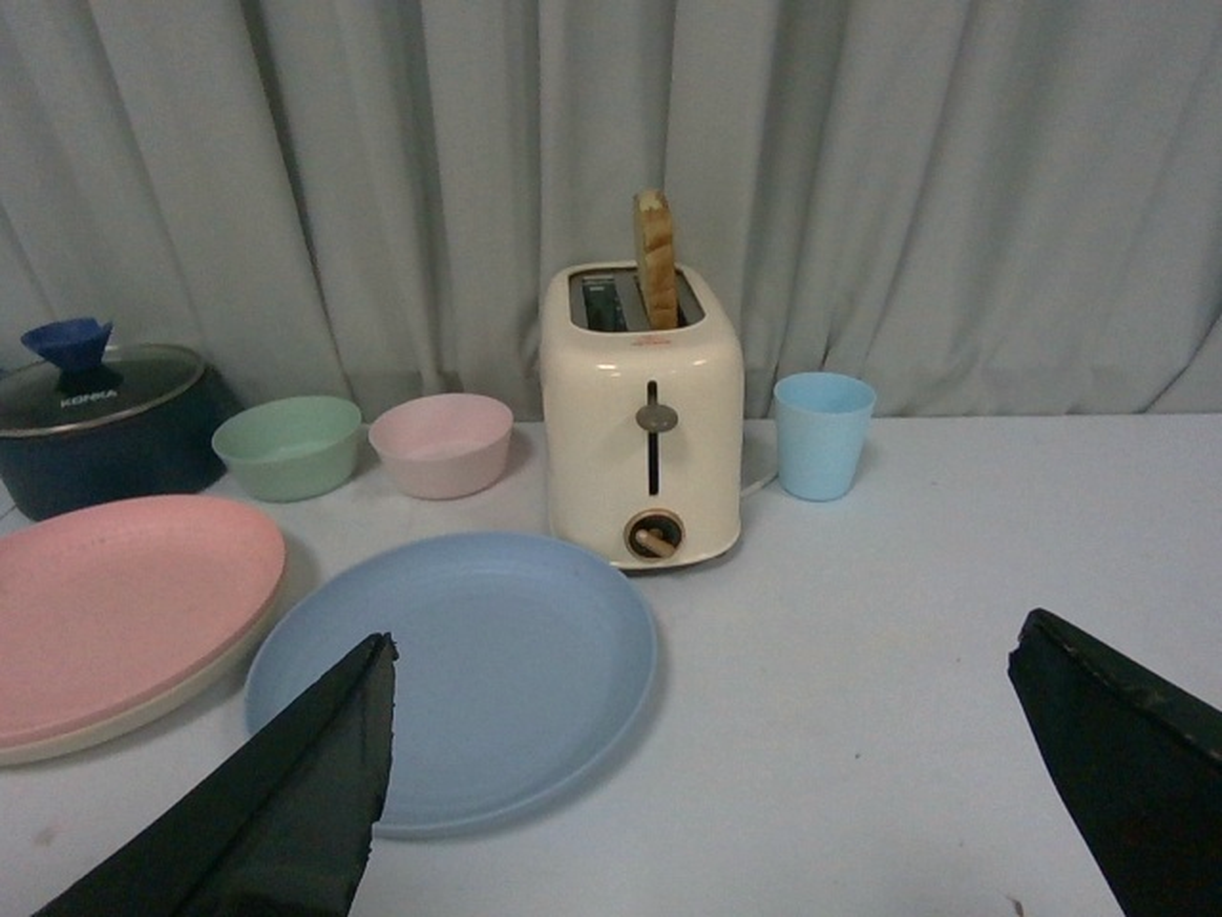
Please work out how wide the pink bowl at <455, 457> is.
About 11.3 centimeters across.
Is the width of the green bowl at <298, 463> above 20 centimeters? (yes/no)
no
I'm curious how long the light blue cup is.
Looks like 10.3 centimeters.
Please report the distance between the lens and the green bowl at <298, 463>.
About 59.8 centimeters.
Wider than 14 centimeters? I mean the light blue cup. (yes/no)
no
